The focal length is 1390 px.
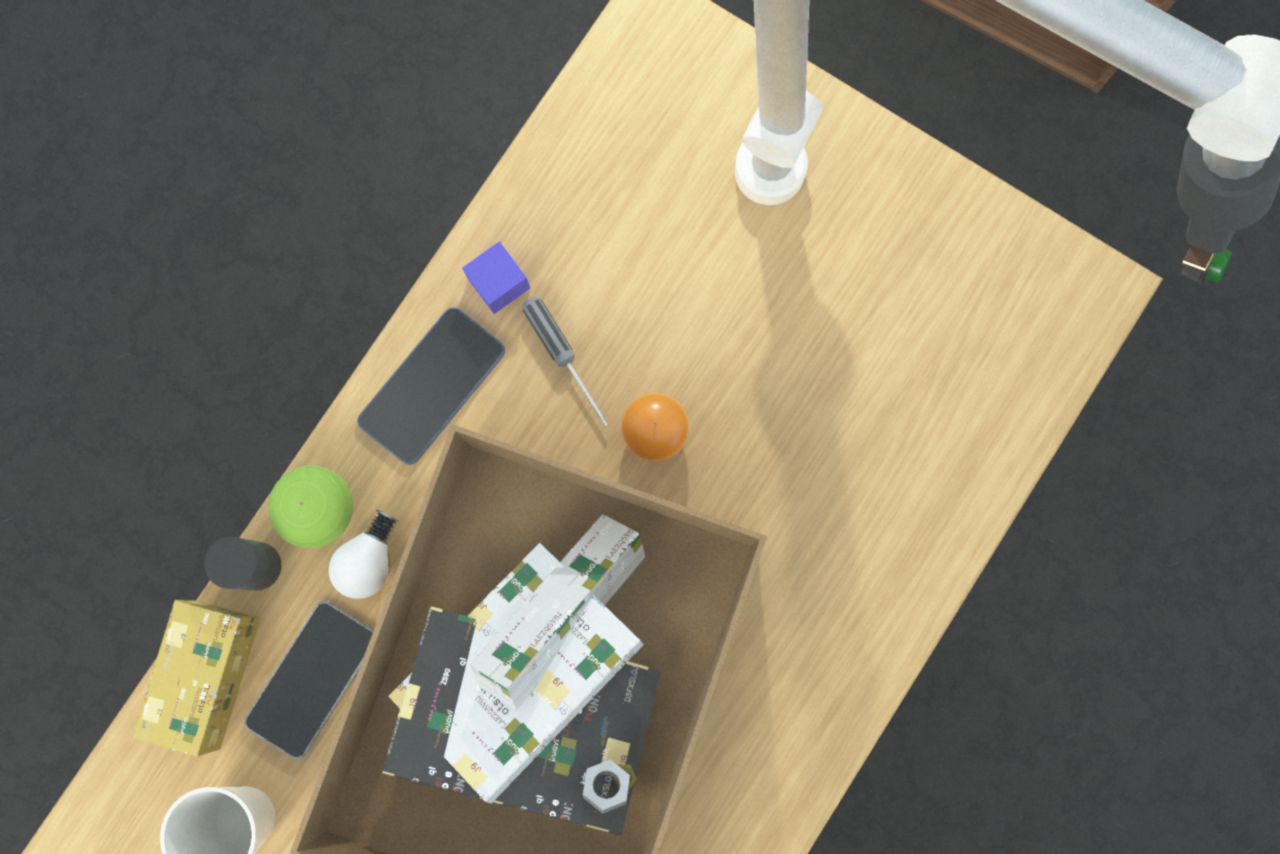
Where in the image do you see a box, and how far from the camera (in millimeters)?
(196, 677), 1277 millimeters

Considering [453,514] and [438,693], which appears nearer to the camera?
[438,693]

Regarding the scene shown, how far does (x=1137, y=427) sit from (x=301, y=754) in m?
1.283

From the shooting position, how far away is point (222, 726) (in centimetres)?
132.2

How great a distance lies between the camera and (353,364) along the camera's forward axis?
2033mm

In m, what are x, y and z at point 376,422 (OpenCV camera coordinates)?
(-0.259, -0.004, 1.371)

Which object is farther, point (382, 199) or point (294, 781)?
point (382, 199)

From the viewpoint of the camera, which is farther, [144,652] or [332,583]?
[144,652]

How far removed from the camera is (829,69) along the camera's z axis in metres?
2.089

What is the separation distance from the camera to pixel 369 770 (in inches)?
52.38

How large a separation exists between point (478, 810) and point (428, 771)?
0.365 feet

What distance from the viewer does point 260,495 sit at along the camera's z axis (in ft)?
6.589

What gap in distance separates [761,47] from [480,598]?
0.587 m

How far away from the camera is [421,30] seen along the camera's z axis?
6.895 feet

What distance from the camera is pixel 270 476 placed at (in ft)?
6.600

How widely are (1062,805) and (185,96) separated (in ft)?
5.368

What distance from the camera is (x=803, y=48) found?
43.15 inches

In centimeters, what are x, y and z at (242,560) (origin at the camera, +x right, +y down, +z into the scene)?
(-36.3, 12.2, 127.3)
